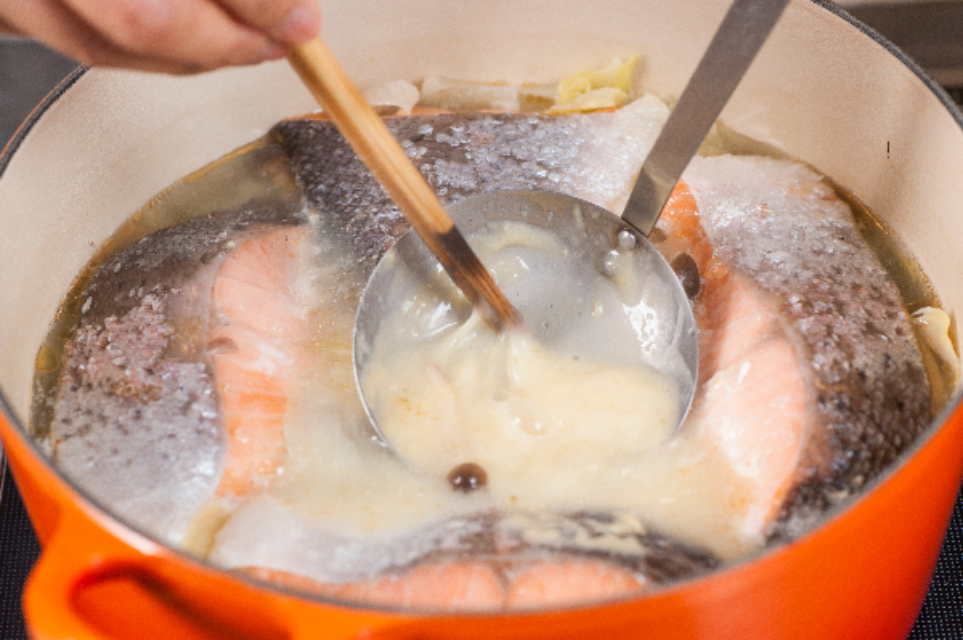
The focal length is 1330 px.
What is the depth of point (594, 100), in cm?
43.0
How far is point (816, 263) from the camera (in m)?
0.369
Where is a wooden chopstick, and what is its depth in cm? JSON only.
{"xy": [400, 180], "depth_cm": 32.2}
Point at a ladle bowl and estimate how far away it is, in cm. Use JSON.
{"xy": [549, 291], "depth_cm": 37.5}
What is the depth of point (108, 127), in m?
0.389
